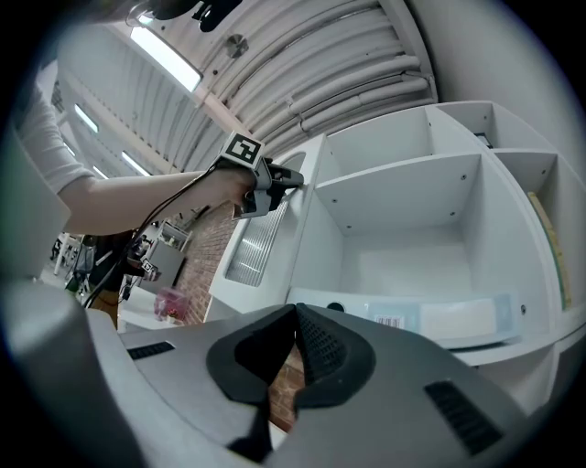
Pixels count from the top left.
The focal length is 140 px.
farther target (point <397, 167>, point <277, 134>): point <277, 134>
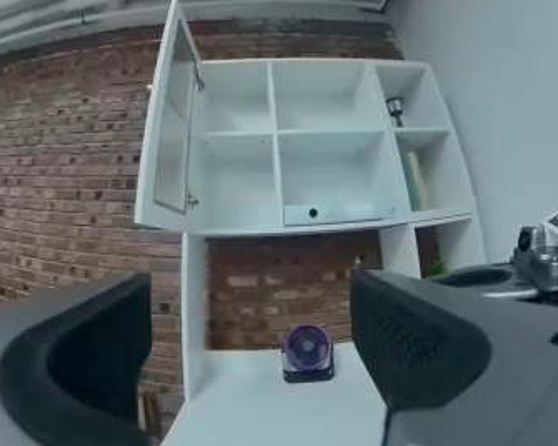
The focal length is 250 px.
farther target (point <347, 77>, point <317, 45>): point <317, 45>
